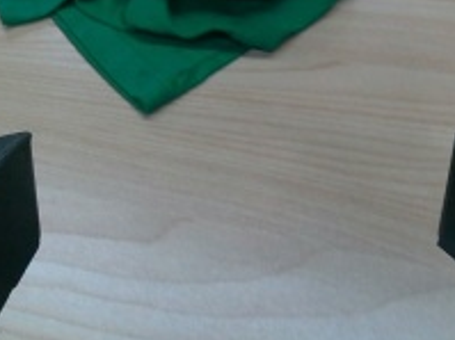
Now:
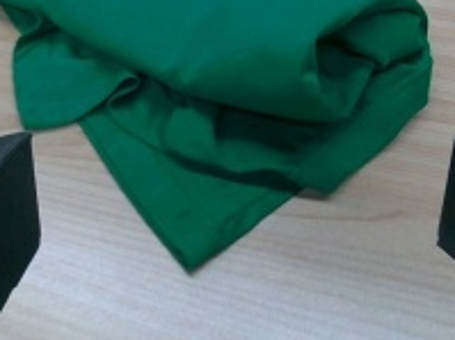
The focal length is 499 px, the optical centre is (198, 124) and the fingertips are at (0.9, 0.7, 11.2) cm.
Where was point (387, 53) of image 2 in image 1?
out of view
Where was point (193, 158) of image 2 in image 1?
[149, 29]
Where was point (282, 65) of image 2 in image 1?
out of view
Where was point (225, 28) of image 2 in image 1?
out of view
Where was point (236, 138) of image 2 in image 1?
[188, 12]
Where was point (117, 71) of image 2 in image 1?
out of view
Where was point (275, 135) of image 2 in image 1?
[223, 7]
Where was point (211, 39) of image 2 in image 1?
out of view
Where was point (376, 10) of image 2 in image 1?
out of view
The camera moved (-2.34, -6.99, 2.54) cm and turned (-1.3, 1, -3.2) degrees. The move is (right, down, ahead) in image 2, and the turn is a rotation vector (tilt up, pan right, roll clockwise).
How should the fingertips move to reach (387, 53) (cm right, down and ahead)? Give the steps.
Same point in image 1: out of view, so can't triangulate
Estimated depth ≈ 22.0 cm
Right of the camera = (x − centre x) × depth ÷ focal length = (387 − 198) × 22.0 ÷ 499 = 8.3 cm
Down from the camera = (y − centre y) × depth ÷ focal length = (53 − 124) × 22.0 ÷ 499 = -3.1 cm
From the fingertips = (right, down, depth) − fingertips = (8.3, -3.1, 22.0) − (0.9, 0.7, 11.2) = (7.4, -3.8, 10.8) cm
Between the fingers? no
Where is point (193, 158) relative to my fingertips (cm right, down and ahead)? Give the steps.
Same point in image 1: (149, 29)
Lens distortion: small
With the camera's turn undone = (149, 29) rotated by (1.3, -1, 3.2) degrees = (146, 14)
Disparity in y = 14 − 158 = -144 px
Pixels from centre = 14 − 124 = -110 px
Depth = (focal length × move down − pixels from centre × move ahead) ÷ disparity = (499 × (-6.99) − (-110) × 2.54) ÷ (-144) = (-3488.01 − (-279.4)) ÷ (-144) = -3208.61 ÷ (-144) = 22.3 cm
Right of the camera = (x − centre x) × depth ÷ focal length = (193 − 198) × 22.3 ÷ 499 = -0.2 cm
Down from the camera = (y − centre y) × depth ÷ focal length = (158 − 124) × 22.3 ÷ 499 = 1.5 cm
From the fingertips = (right, down, depth) − fingertips = (-0.2, 1.5, 22.3) − (0.9, 0.7, 11.2) = (-1.1, 0.8, 11.1) cm
Between the fingers? no
